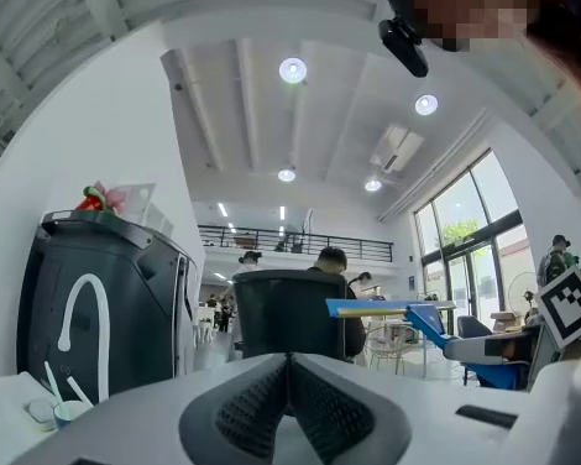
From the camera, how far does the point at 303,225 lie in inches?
279.60

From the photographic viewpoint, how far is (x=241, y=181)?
673.0cm

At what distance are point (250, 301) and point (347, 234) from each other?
640.7 cm

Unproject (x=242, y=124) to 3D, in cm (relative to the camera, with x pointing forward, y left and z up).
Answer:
(548.5, 144.0, 340.5)

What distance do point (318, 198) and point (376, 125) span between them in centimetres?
311.1

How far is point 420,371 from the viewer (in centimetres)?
212.1

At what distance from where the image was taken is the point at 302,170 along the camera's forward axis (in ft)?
23.063

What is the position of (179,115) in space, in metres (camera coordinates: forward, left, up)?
(4.755, 3.199, 3.577)

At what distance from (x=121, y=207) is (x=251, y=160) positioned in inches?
262.12

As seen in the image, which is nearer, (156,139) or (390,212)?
(156,139)

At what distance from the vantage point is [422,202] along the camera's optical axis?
19.113 ft

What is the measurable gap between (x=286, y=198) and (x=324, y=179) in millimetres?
1750

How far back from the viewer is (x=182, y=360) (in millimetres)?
660

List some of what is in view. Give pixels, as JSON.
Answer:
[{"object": "squeegee", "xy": [411, 313]}]

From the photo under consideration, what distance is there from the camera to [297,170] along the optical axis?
23.094 ft

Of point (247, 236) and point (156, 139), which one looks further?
point (247, 236)

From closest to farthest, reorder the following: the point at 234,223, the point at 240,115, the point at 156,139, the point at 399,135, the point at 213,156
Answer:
1. the point at 156,139
2. the point at 399,135
3. the point at 240,115
4. the point at 213,156
5. the point at 234,223

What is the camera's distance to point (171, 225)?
2.552m
